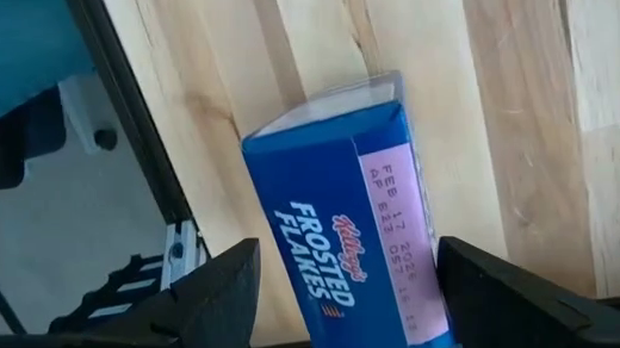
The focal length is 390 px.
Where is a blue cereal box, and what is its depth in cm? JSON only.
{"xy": [329, 156], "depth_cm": 9.3}
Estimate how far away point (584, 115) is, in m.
0.193
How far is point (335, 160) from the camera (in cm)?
9.3
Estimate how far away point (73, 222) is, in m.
1.264
